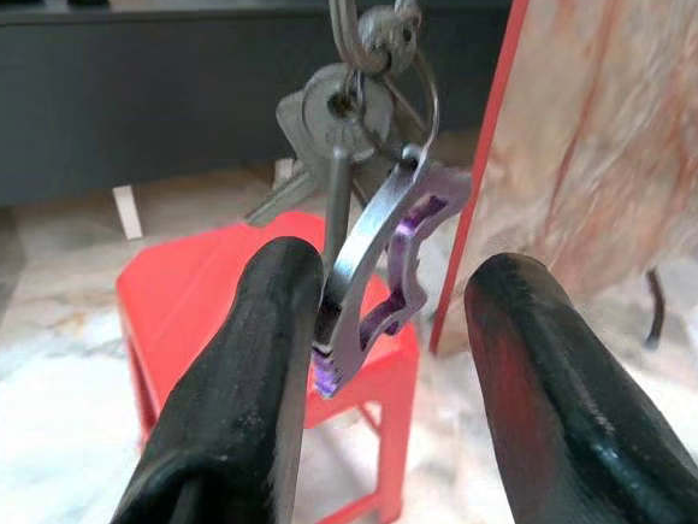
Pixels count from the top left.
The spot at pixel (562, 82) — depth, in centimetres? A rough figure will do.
53 centimetres.
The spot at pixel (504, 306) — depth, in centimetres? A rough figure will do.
8 centimetres.
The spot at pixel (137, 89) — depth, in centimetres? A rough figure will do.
92 centimetres.
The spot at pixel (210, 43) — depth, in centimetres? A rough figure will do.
93 centimetres.
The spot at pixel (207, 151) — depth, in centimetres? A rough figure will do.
106 centimetres.
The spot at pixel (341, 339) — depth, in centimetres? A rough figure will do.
11 centimetres.
